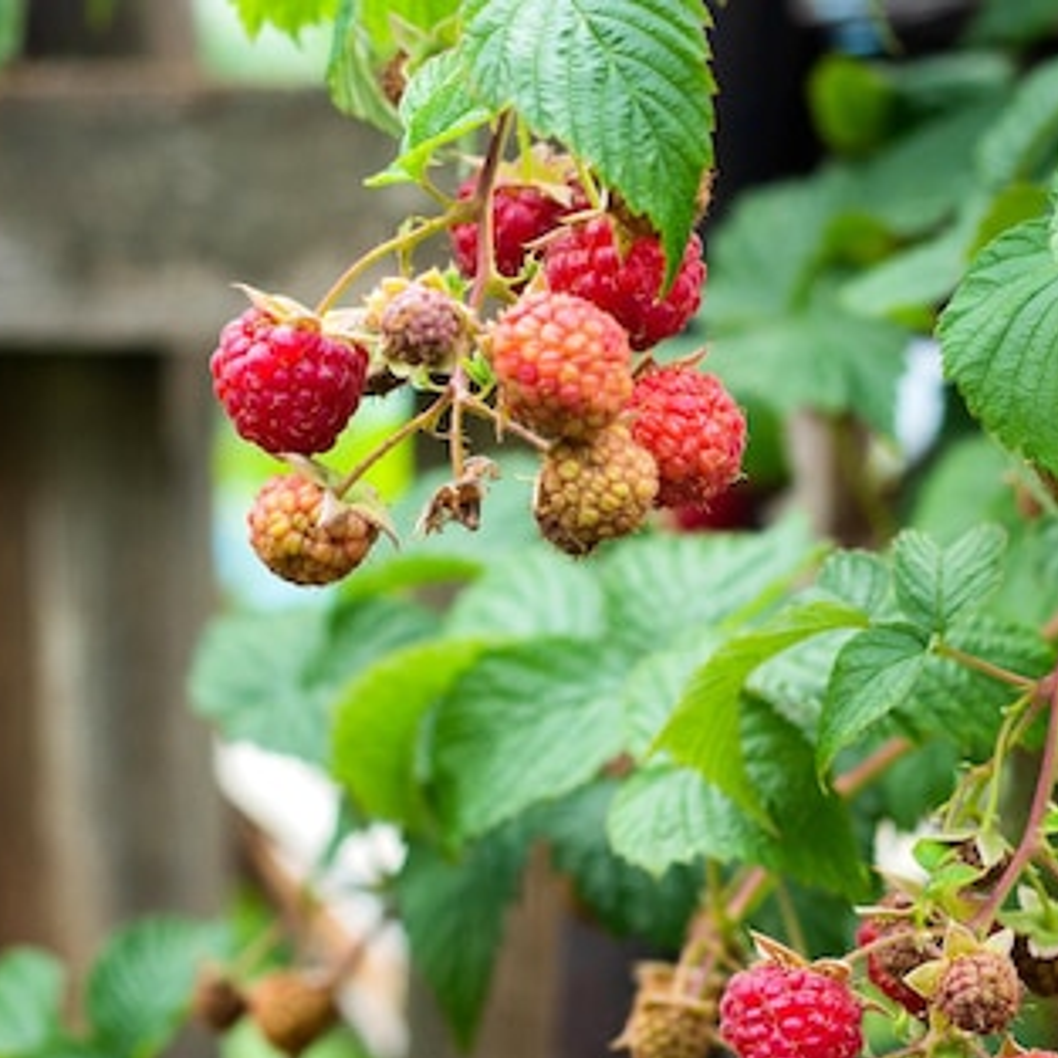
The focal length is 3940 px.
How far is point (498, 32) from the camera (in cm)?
47.4
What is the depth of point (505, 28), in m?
0.474
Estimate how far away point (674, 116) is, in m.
0.474
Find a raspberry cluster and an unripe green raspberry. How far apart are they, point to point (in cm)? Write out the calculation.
Raspberry cluster: pixel (495, 370), depth ≈ 46.1 cm
Unripe green raspberry: pixel (593, 491), depth ≈ 46.8 cm
Offset in the image plane ≈ 1.8 cm
Depth offset = 46.8 - 46.1 = 0.7 cm
Distance = √(offset in the image plane² + depth offset²) = √(1.8² + 0.7²) = 1.9 cm
